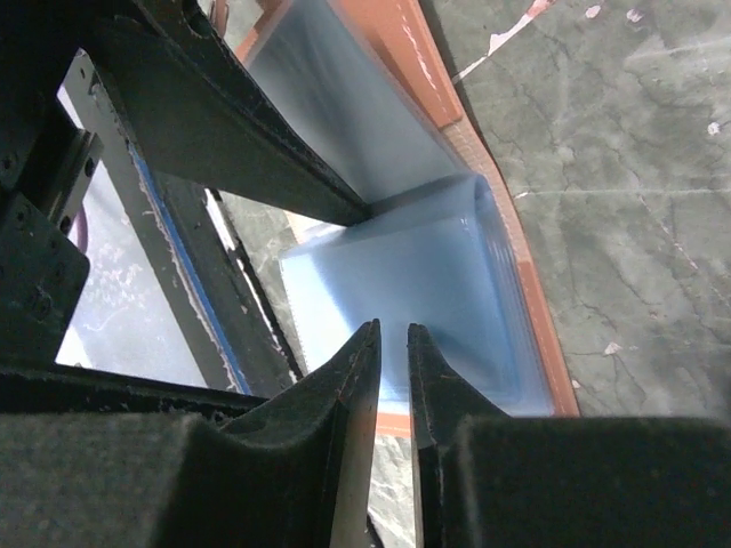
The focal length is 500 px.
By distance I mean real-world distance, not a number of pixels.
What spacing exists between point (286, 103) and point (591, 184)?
0.102 m

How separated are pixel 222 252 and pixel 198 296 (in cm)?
4.7

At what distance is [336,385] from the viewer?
0.095 meters

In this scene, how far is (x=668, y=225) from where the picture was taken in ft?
0.345

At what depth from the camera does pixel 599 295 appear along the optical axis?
4.84 inches

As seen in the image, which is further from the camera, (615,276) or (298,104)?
(298,104)

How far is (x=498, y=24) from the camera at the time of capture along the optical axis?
0.121m

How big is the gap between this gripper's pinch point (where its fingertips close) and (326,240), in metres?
0.048

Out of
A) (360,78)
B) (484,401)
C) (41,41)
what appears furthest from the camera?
(360,78)

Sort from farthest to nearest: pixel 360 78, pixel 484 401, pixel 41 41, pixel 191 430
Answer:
pixel 360 78 > pixel 41 41 > pixel 484 401 > pixel 191 430

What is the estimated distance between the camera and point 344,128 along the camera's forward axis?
15.9 cm

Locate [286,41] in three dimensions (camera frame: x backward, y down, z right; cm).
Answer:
(-15.7, -7.3, -2.5)

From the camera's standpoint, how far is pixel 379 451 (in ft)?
0.738

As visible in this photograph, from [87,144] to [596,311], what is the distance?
0.512 ft

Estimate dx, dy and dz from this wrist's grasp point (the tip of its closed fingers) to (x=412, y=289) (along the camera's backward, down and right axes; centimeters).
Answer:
(-0.3, -1.3, 0.6)

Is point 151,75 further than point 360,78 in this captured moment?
No

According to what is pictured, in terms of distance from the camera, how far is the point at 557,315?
0.438ft

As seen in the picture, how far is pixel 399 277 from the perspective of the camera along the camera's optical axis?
0.507ft

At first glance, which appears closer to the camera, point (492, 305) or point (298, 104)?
point (492, 305)

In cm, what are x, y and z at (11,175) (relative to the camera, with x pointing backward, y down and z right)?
(-11.4, -2.1, -7.6)

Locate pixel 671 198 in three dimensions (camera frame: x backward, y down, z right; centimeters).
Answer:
(-10.3, -1.7, 6.8)

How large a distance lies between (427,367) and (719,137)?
2.98 inches

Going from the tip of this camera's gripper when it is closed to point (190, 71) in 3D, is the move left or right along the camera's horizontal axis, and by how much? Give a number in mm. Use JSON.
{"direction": "left", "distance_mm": 50}

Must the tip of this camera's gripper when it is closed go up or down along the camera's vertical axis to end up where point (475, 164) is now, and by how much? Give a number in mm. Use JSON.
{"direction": "up", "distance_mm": 49}

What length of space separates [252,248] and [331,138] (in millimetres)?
102

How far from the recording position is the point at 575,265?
0.412 ft

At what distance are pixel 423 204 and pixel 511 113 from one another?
0.036 m
